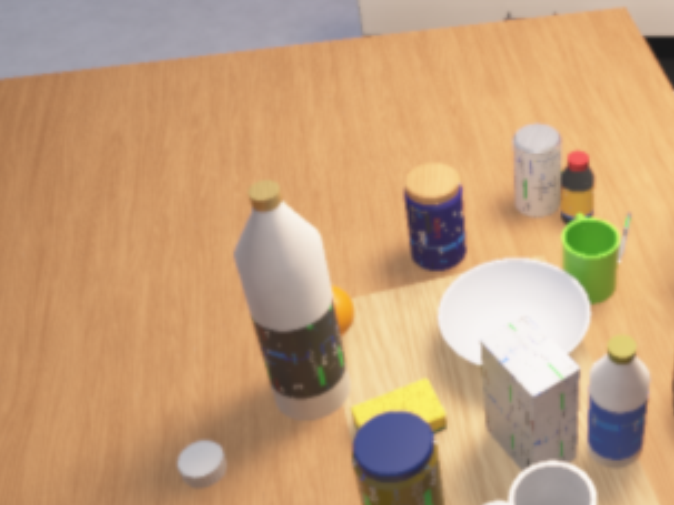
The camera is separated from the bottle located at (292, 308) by 108.8 centimeters.
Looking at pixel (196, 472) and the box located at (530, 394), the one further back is pixel (196, 472).
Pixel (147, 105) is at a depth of 172.7 centimeters.
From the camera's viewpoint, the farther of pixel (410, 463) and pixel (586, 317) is pixel (586, 317).
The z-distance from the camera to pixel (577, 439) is 109.0 centimeters.
